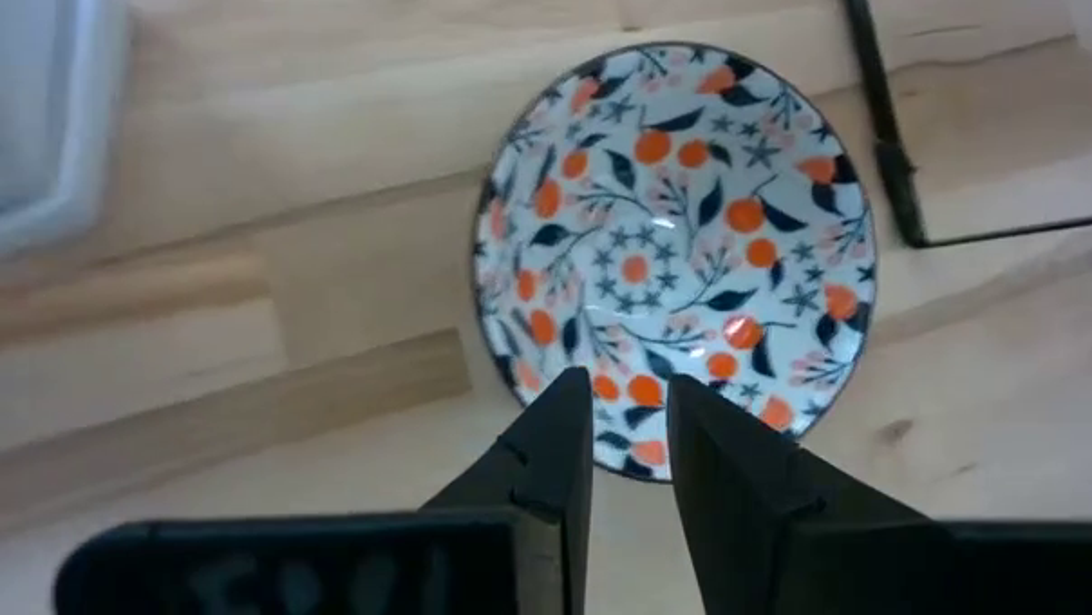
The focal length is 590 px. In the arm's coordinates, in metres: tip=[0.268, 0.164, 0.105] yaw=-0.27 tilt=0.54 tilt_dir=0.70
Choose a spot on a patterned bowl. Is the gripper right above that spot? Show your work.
Patterned bowl: pixel (677, 254)
Going straight down, the gripper lands at: (518, 374)
Offset right in the picture ≈ 0.056 m
Offset up in the picture ≈ 0.044 m
Picture right, in the arm's axes = (cos(yaw), sin(yaw)) = (cos(-0.27), sin(-0.27)) = (0.964, -0.267)
Picture up, in the arm's axes = (-sin(yaw), cos(yaw)) = (0.267, 0.964)
Move = offset right × picture right + offset up × picture up = 0.056 × (0.964, -0.267) + 0.044 × (0.267, 0.964) = (0.066, 0.027) m
Target = tip + move = (0.268, 0.164) + (0.066, 0.027) = (0.334, 0.191) m
Distance to move = √(0.066² + 0.027²) = 0.071 m
Lined up (within 0.02 m)? 0.071 ≥ 0.02, so no
